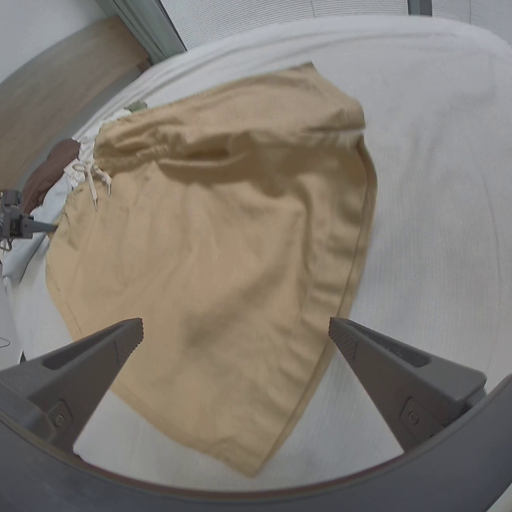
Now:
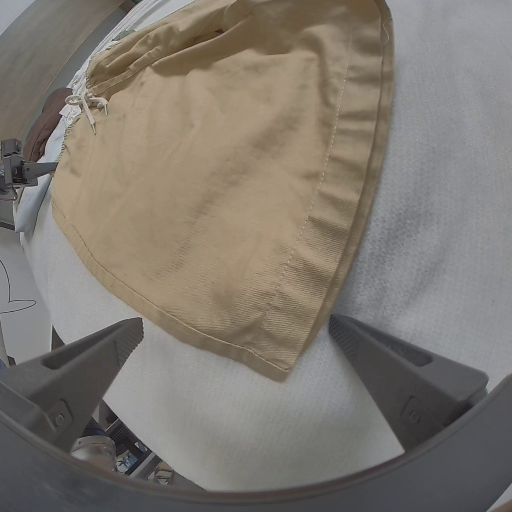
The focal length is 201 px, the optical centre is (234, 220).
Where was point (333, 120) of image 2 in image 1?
[308, 287]
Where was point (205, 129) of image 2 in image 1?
[201, 260]
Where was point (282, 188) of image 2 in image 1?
[261, 340]
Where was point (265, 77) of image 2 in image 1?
[258, 220]
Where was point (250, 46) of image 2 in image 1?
[248, 178]
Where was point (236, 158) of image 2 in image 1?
[226, 301]
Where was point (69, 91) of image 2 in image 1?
[76, 147]
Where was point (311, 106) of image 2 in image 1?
[293, 266]
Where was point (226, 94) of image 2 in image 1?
[222, 228]
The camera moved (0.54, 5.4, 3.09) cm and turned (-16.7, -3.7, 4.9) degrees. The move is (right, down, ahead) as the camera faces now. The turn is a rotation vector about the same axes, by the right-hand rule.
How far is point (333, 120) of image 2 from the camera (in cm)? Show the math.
In image 1: (308, 287)
Lens distortion: too large to triangulate
Estimated depth ~ 9.2 cm
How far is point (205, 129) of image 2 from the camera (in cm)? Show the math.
In image 1: (201, 260)
Lens distortion: too large to triangulate
Estimated depth ~ 14.1 cm
